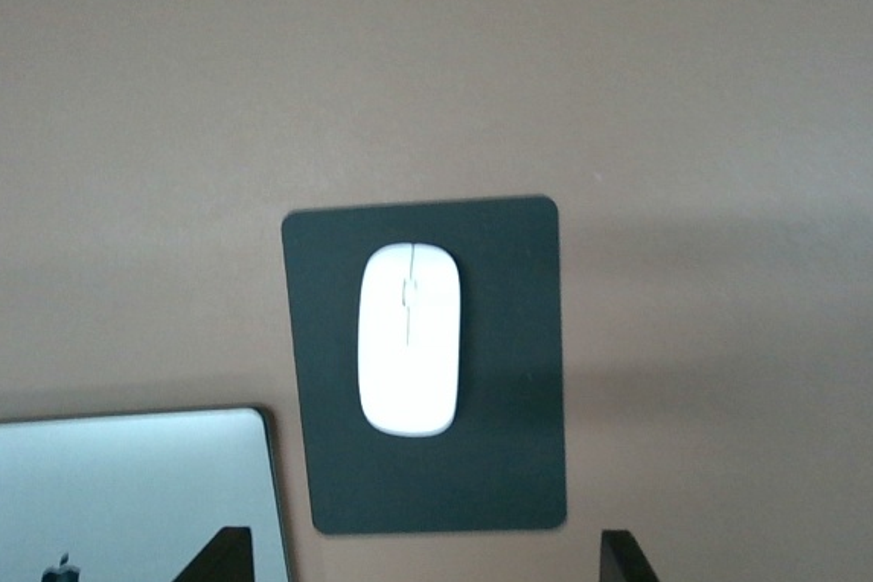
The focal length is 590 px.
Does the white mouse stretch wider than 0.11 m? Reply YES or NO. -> NO
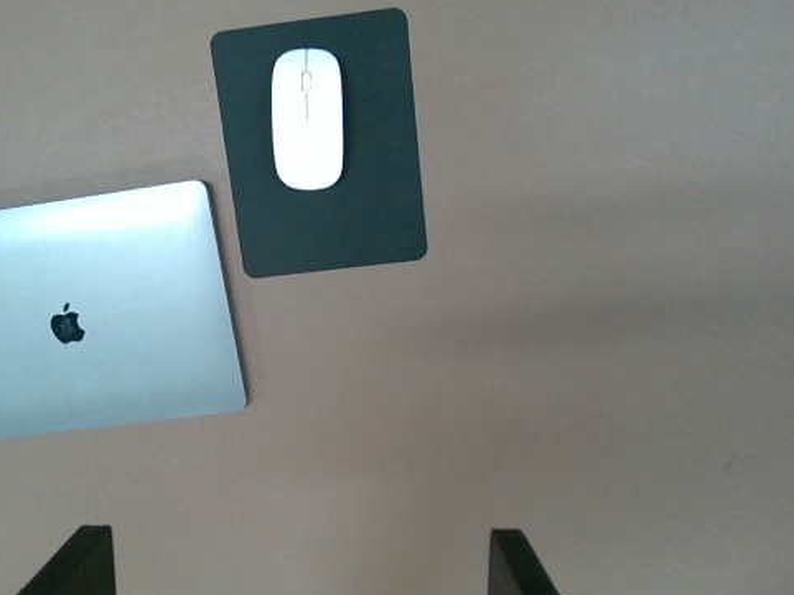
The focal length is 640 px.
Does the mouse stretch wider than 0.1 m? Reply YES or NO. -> NO
